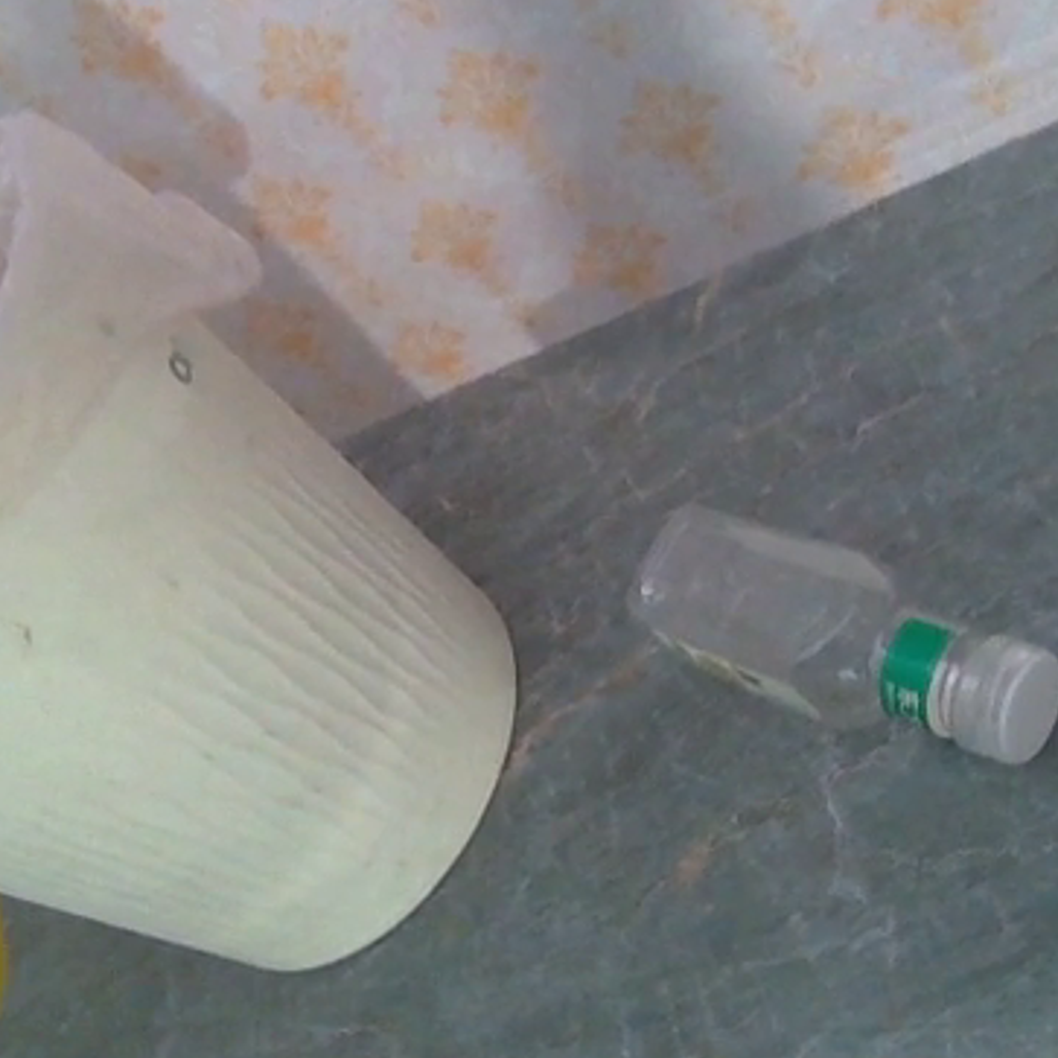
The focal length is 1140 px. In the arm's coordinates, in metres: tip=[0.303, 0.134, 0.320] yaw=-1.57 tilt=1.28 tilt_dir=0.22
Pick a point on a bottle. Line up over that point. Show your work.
Bottle: pixel (788, 613)
Going straight down, the gripper lands: below the picture
Error right in the picture ≈ -0.076 m
Error up in the picture ≈ 0.214 m
Picture right, in the arm's axes = (cos(yaw), sin(yaw)) = (cos(-1.57), sin(-1.57)) = (0.001, -1.000)
Picture up, in the arm's axes = (-sin(yaw), cos(yaw)) = (1.000, 0.001)
Move = error right · picture right + error up · picture up = -0.076 · (0.001, -1.000) + 0.214 · (1.000, 0.001) = (0.214, 0.076) m
New position = tip + move = (0.303, 0.134) + (0.214, 0.076) = (0.517, 0.210) m
Length of the move = √(0.214² + 0.076²) = 0.227 m
Lined up before moving (within 0.02 m)? 0.227 ≥ 0.02, so no
